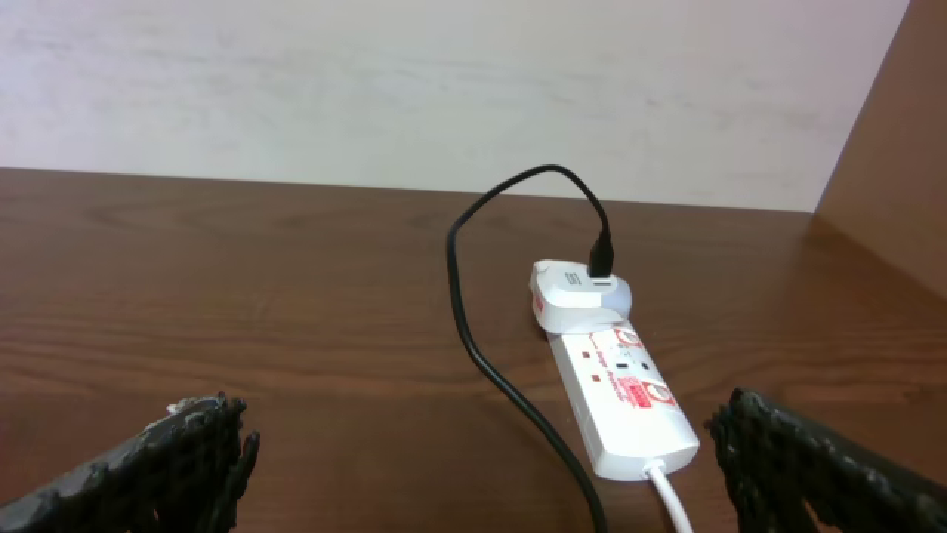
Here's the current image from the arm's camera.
> With x growing to the right, is centre_x minus the white socket seen at (622, 388)'s x greater than zero?
A. yes B. no
B
> If the image were mistakenly rotated a full 360 degrees, which side of centre would the white socket seen at (622, 388) land on, left or right?
A. right B. left
A
> If this photo were flipped vertically, would the white adapter seen at (570, 290) appear on the left or right side of the gripper?
A. left B. right
B
